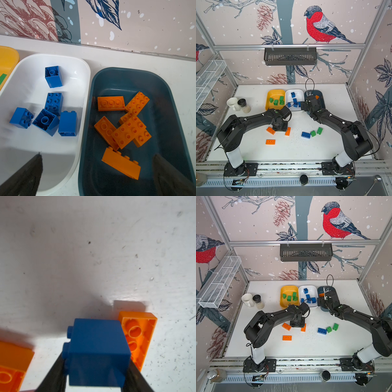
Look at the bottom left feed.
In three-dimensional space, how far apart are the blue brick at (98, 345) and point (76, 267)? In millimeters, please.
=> 56 millimeters
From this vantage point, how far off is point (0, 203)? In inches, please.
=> 3 inches
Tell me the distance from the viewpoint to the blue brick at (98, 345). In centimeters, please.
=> 8 centimeters
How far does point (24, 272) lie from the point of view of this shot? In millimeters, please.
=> 84 millimeters
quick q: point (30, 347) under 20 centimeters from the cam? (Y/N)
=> Y
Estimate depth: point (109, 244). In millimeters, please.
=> 85 millimeters
